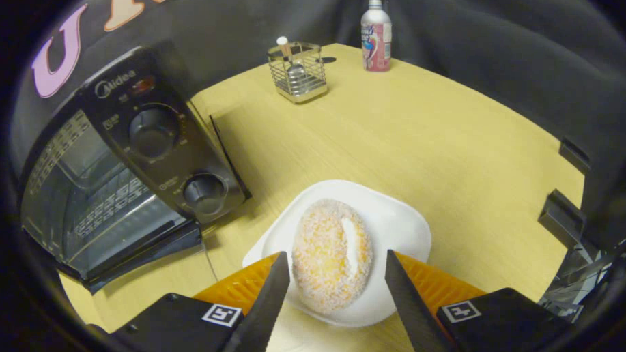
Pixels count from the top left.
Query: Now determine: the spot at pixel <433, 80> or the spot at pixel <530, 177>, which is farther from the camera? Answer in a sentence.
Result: Ranking the spot at pixel <433, 80> and the spot at pixel <530, 177> by depth, the farther comes out as the spot at pixel <433, 80>.
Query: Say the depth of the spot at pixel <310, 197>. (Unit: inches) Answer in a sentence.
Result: The z-distance from the camera to the spot at pixel <310, 197> is 8.7 inches.
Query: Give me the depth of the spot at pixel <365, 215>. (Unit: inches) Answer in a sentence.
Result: From the viewpoint of this photo, the spot at pixel <365, 215> is 7.6 inches away.
